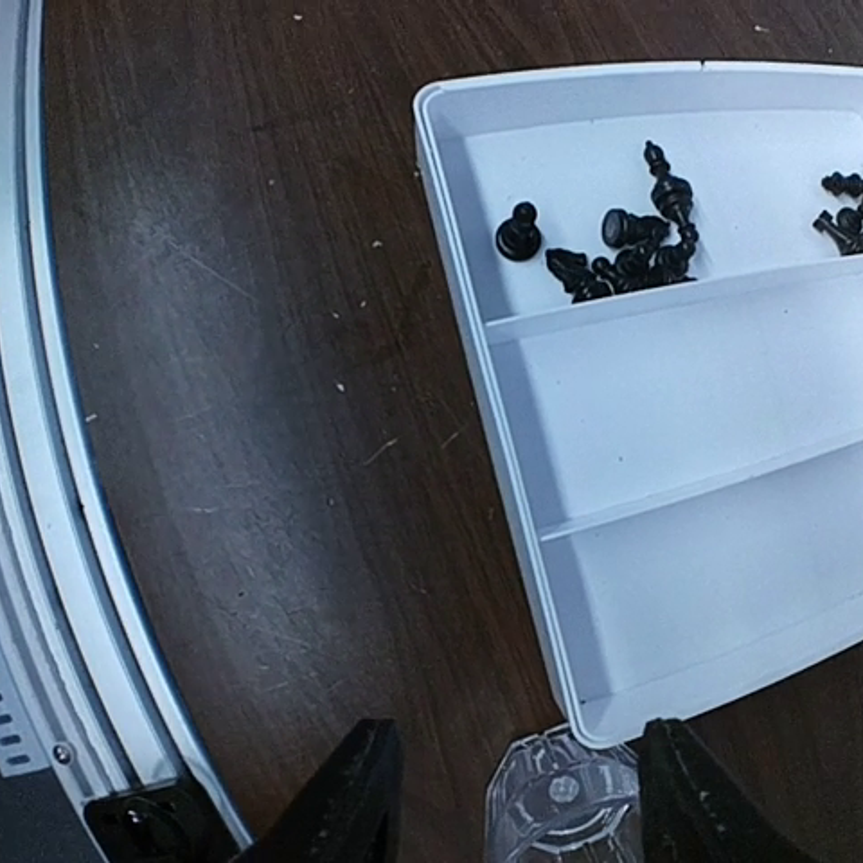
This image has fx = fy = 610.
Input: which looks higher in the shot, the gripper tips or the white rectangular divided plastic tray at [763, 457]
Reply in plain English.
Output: In the shot, the white rectangular divided plastic tray at [763, 457] appears higher than the gripper tips.
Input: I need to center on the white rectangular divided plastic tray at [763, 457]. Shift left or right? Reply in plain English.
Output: Looks like right.
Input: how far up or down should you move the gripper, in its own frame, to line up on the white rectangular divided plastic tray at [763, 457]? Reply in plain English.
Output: Move the gripper 3.0 centimeters down.
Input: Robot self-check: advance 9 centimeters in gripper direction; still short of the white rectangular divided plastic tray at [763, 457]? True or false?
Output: true
